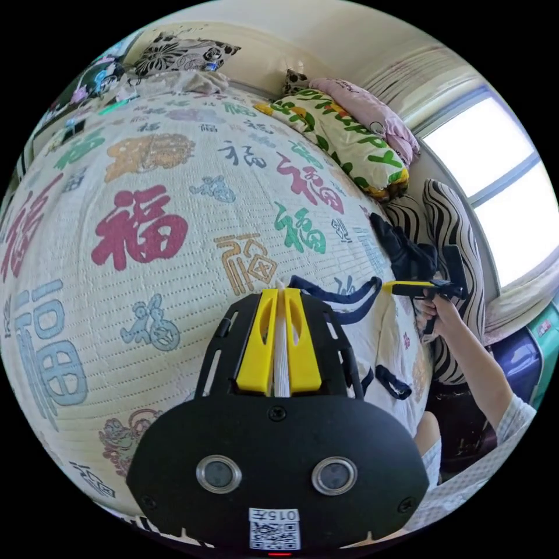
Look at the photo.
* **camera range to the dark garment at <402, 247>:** 49 cm.
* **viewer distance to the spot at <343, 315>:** 25 cm.
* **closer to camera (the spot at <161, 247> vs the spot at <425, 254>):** The spot at <161, 247>.
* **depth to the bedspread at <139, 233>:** 15 cm.
